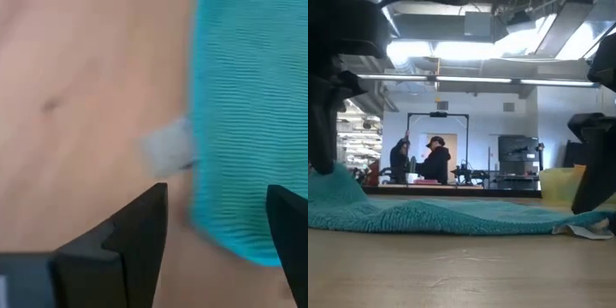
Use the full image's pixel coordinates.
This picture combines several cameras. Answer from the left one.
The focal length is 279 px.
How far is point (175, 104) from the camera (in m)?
0.123
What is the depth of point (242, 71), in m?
0.134
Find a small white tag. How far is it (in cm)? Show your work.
Pixel: (168, 145)
Endpoints: (144, 156), (195, 138)
Apparent span = √((195 − 144)² + (156 − 138)²) = 54 px
Physical span ≈ 2.3 cm
Depth = focal length × physical span ÷ apparent span = 279 × 2.3 ÷ 54 = 11.9 cm
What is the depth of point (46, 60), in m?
0.118
